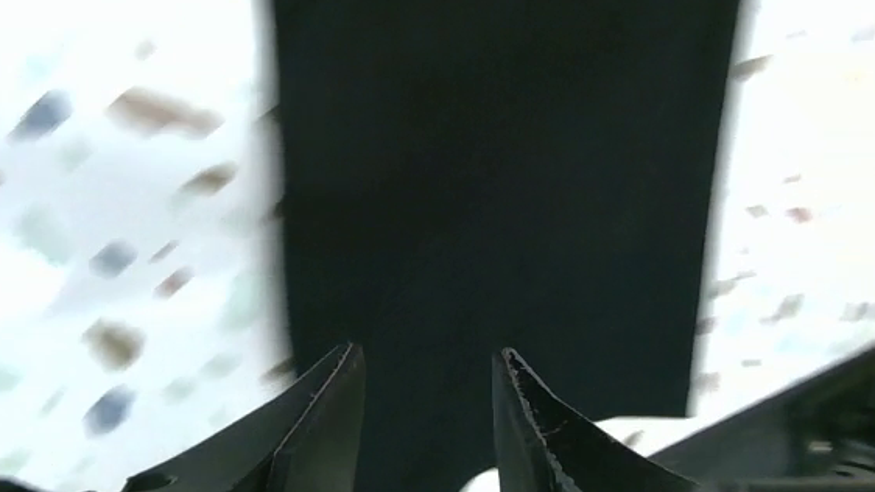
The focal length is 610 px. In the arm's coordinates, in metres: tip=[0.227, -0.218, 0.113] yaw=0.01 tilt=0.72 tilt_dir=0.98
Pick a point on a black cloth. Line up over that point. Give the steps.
Black cloth: at (503, 49)
Where the gripper would land: (321, 258)
Error right in the picture ≈ 0.078 m
Error up in the picture ≈ 0.079 m
Picture right, in the arm's axes = (cos(yaw), sin(yaw)) = (cos(0.01), sin(0.01)) = (1.000, 0.010)
Picture up, in the arm's axes = (-sin(yaw), cos(yaw)) = (-0.010, 1.000)
Move = error right × picture right + error up × picture up = 0.078 × (1.000, 0.010) + 0.079 × (-0.010, 1.000) = (0.077, 0.080) m
Goal = tip + move = (0.227, -0.218) + (0.077, 0.080) = (0.304, -0.138) m
Length of the move = √(0.077² + 0.080²) = 0.111 m
Lined up to begin with (within 0.02 m)? 0.111 ≥ 0.02, so no
